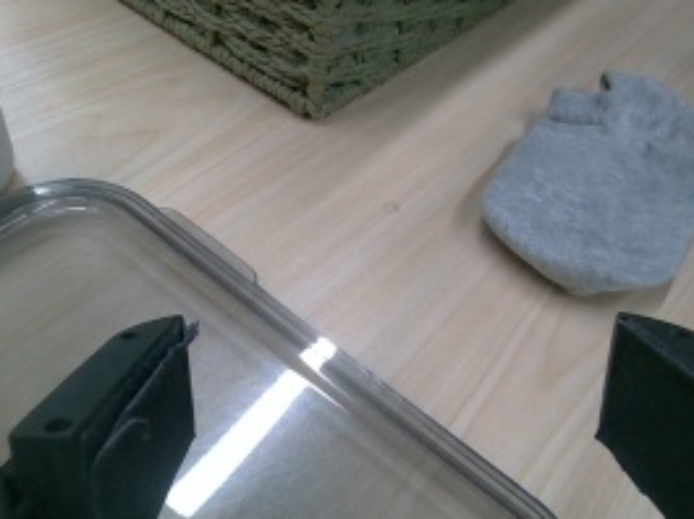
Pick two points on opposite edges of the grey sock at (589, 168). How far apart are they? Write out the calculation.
Real span ≈ 7.9 cm
Endpoints: (535, 128), (688, 243)
Span in the image = √((688 - 535)² + (243 - 128)²) = 191 px
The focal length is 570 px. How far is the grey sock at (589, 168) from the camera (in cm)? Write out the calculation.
Distance from the camera = focal length · real span / span in the image = 570 · 7.9 / 191 = 23.6 cm
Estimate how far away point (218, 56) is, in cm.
24.1
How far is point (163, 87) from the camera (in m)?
0.23
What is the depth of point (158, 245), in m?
0.18
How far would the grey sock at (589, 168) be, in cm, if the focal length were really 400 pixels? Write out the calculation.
Distance from the camera = focal length · real span / span in the image = 400 · 7.9 / 191 = 16.5 cm
